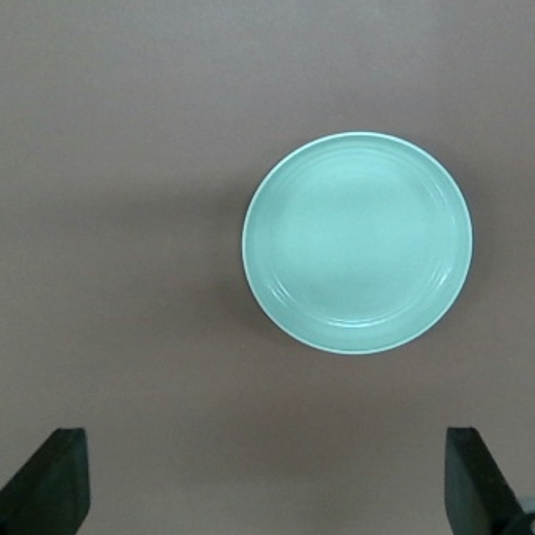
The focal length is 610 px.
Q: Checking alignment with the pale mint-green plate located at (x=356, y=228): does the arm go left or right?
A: right
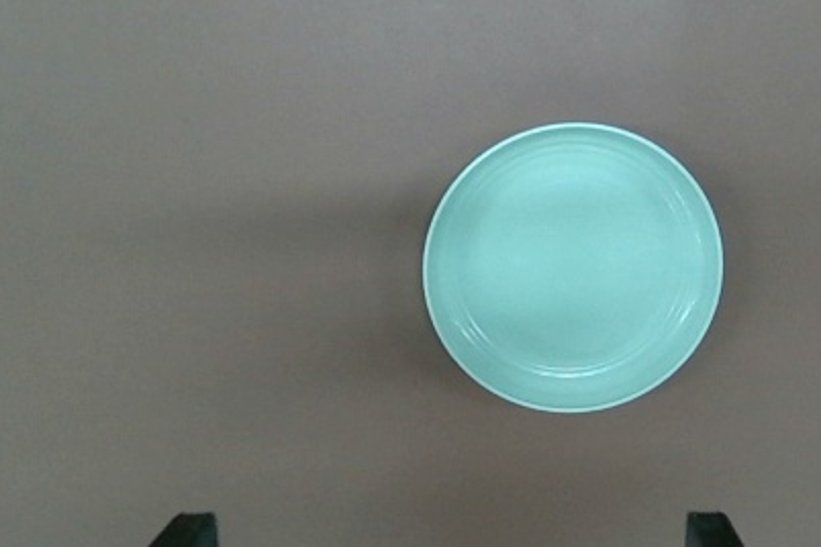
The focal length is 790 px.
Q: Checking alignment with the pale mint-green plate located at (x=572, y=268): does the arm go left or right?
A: right
